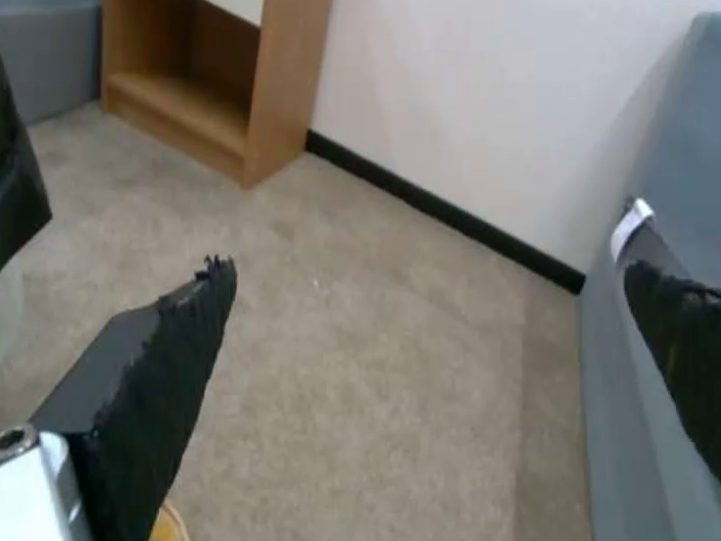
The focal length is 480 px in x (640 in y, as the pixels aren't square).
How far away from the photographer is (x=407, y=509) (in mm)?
629

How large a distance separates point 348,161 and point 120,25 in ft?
1.951

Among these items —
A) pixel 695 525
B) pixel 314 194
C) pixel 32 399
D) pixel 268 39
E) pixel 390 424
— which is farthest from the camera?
pixel 314 194

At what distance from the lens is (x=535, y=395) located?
88.7 cm

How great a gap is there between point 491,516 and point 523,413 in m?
0.223

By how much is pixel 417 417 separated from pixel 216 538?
0.339 metres

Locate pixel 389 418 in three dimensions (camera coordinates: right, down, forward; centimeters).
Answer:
(4.6, 17.3, 73.7)

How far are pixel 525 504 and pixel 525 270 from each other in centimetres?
65.7

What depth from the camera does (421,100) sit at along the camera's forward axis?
125.2 cm

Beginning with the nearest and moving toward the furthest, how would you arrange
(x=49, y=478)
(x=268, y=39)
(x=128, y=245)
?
(x=49, y=478) → (x=128, y=245) → (x=268, y=39)

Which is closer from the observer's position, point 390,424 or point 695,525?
point 695,525

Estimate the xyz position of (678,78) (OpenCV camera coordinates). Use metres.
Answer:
(0.680, -0.308, 0.972)

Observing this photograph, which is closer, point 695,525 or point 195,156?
point 695,525

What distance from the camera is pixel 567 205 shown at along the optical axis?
1200 mm

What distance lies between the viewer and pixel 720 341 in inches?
3.44

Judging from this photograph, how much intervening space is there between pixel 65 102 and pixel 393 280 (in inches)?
31.05

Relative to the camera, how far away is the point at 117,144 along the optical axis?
109.0 cm

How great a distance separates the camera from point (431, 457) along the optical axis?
706 millimetres

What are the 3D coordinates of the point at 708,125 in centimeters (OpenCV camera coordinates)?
(71.4, -22.3, 92.7)

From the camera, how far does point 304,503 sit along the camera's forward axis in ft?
1.954

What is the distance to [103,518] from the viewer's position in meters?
0.075

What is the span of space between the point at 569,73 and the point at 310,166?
68.5 cm
